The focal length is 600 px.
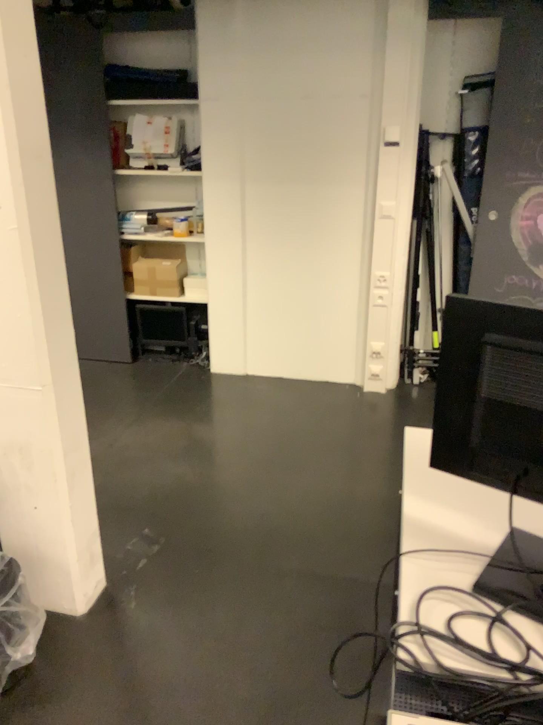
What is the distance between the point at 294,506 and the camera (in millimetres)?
2549

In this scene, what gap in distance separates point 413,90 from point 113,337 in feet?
7.95

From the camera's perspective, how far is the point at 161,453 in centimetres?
298

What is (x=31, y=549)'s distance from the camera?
6.23 ft

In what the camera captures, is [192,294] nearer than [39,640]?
No

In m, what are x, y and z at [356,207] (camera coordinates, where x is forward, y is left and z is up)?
(3.40, -0.49, 0.84)

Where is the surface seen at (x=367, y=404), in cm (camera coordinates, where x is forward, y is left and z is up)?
(353, -58, -30)

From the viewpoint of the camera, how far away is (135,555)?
7.38 feet

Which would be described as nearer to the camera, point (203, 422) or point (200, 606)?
point (200, 606)

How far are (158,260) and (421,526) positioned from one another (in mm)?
3132

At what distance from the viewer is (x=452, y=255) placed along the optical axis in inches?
144

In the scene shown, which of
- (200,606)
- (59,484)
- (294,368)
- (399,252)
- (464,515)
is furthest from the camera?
(294,368)

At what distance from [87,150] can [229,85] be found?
1003 millimetres

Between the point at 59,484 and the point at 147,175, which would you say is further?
the point at 147,175

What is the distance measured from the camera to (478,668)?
917mm

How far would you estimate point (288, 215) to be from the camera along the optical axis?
3.51 meters

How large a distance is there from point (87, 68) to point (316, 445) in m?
2.56

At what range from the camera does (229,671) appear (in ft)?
5.78

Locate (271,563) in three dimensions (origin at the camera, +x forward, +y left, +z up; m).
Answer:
(2.22, 0.00, -0.78)

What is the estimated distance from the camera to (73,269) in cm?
393

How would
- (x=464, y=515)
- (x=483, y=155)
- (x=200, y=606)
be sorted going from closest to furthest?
1. (x=464, y=515)
2. (x=200, y=606)
3. (x=483, y=155)

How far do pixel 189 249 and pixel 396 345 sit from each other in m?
1.51

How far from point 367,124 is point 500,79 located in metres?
0.70
